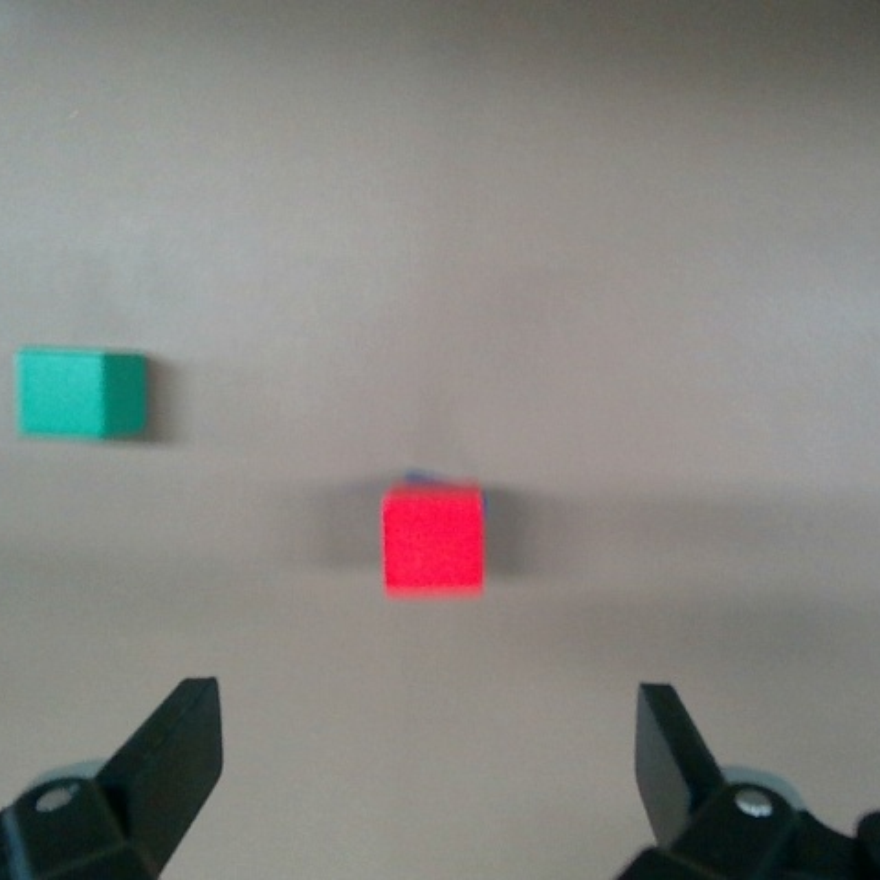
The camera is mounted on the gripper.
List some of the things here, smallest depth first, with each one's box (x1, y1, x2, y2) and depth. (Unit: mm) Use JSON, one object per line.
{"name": "red cube", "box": [381, 482, 484, 598], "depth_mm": 379}
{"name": "green cube", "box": [16, 348, 148, 440], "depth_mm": 387}

